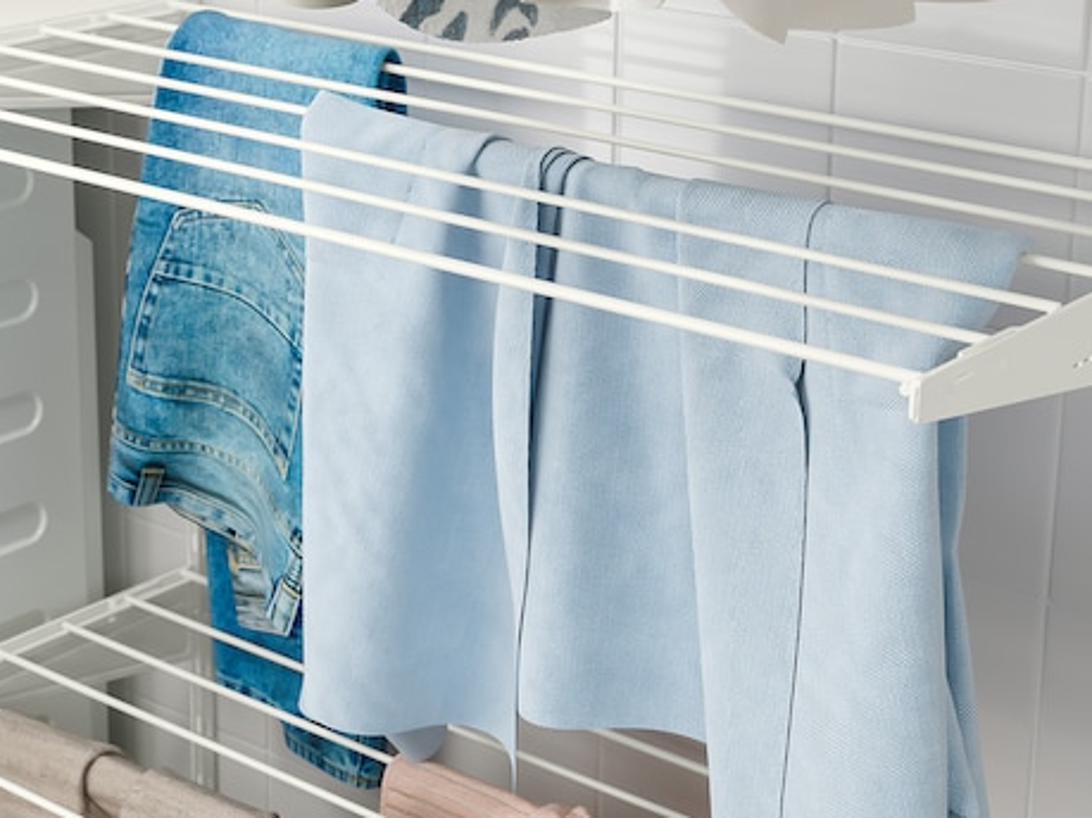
Operator: distance from camera to the jeans back pocket @ (x=220, y=345) in m? Roughly is fine.
Robot: about 1.9 m
Operator: Would a 0.3 m slot accommodate the jeans back pocket @ (x=220, y=345) widthwise?
Robot: yes
